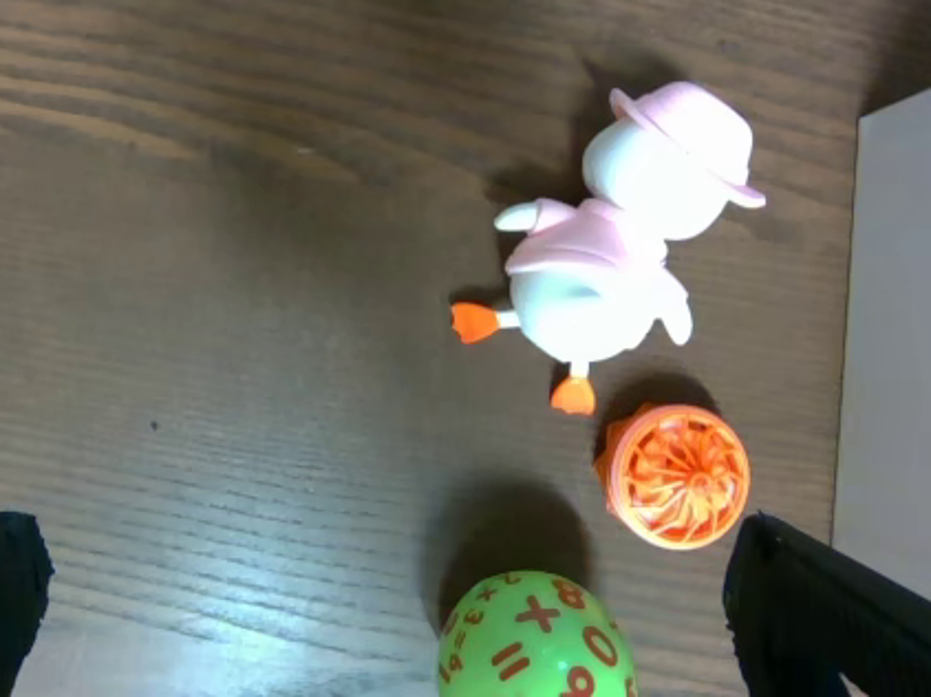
If the duck is the target, which direction of camera turn would correct the aim, right or left?
(1) left
(2) right
Answer: (2) right
For the quickest grab of the duck, should the gripper parked at the right or left edge of the picture be used?
(1) left
(2) right
Answer: (2) right
